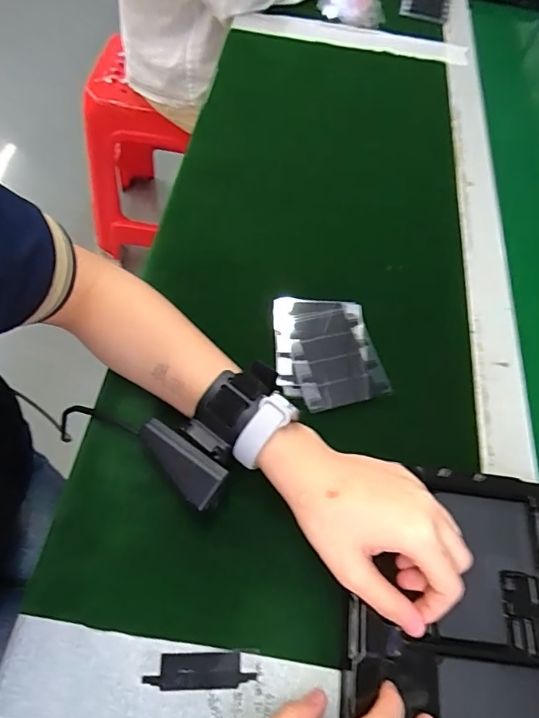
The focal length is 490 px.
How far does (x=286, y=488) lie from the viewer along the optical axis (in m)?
0.305

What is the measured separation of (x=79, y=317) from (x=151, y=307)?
0.053m

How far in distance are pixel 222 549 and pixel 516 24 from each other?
0.933 m

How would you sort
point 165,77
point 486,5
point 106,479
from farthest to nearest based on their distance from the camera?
point 165,77 → point 486,5 → point 106,479

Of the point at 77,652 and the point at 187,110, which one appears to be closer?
the point at 77,652

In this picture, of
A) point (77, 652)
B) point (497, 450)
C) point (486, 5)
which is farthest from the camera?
point (486, 5)

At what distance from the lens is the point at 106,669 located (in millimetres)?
290

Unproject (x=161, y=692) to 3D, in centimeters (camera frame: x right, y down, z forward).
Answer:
(-6.4, 19.7, 28.7)

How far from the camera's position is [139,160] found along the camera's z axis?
1500 mm

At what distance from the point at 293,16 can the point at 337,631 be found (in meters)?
0.743

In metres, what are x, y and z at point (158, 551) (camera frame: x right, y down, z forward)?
(-0.074, 0.128, 0.323)

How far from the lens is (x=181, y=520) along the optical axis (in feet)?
1.086

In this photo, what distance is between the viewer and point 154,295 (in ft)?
1.227

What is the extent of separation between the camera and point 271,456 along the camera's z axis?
0.306m

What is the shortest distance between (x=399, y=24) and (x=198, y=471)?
0.720 meters

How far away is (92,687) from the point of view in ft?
0.937

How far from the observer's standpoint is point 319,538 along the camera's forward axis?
0.295 m

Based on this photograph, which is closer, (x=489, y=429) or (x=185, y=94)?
(x=489, y=429)

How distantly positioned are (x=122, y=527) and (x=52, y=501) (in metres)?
0.271

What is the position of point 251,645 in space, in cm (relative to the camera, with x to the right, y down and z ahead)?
(-1.1, 17.9, 30.3)

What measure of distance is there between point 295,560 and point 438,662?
102 mm

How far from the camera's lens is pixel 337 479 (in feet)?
0.985

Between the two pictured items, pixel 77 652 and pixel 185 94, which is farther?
pixel 185 94
